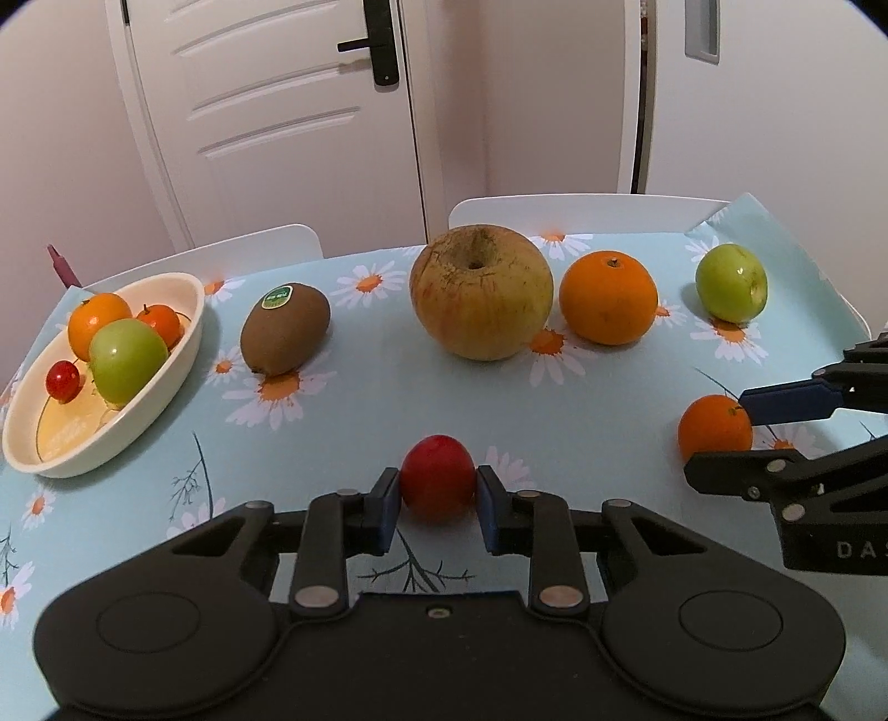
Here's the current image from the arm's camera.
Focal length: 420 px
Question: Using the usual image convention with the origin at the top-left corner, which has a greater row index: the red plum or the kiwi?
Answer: The red plum.

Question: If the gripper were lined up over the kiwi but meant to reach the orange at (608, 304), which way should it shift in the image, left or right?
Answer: Right.

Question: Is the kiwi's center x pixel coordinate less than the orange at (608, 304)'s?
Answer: Yes.

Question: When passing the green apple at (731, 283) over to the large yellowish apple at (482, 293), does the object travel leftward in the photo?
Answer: Yes.

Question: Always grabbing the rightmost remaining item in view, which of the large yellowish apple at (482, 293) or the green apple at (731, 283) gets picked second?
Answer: The large yellowish apple.

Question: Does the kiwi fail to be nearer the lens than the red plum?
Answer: Yes.

